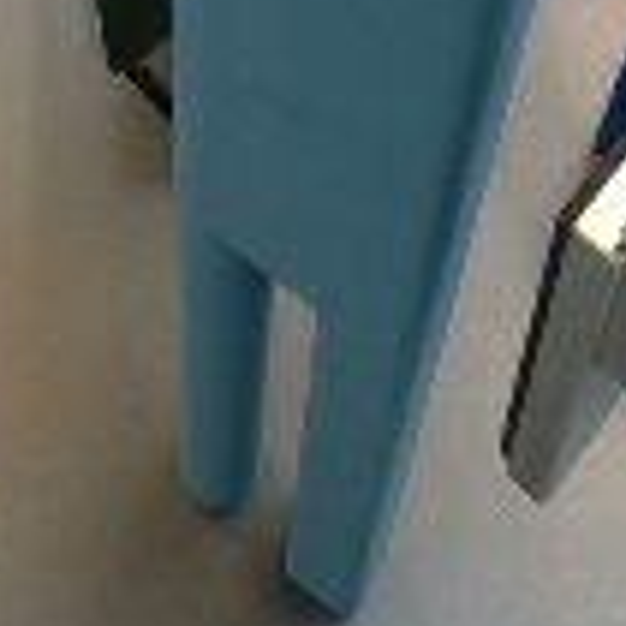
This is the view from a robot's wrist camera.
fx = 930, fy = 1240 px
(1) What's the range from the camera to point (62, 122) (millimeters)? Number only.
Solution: 273
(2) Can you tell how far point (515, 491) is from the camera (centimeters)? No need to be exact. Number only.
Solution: 23
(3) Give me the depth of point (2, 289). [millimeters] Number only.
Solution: 243
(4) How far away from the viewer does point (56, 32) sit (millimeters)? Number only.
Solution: 289
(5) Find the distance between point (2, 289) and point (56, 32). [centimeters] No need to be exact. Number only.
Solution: 8
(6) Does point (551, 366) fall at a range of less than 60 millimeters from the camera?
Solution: No.
